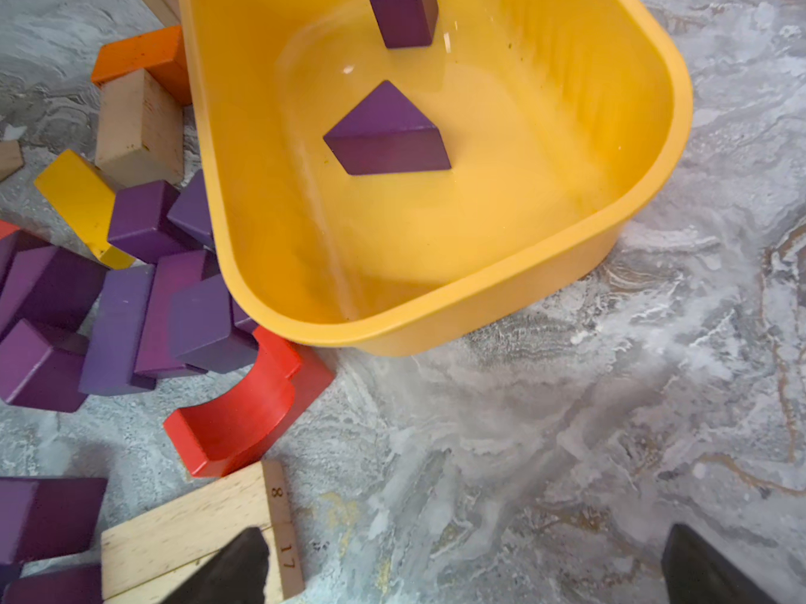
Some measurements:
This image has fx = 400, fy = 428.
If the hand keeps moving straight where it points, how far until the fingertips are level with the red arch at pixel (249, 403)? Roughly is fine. Looking down the gripper's axis, the fingertips are behind the red arch at pixel (249, 403) by 8 cm.
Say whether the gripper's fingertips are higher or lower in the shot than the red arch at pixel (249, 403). In the shot, the gripper's fingertips appear lower than the red arch at pixel (249, 403).
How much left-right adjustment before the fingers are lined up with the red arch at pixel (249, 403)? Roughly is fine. The left/right displacement of the red arch at pixel (249, 403) relative to the tool tip is 9 cm left.
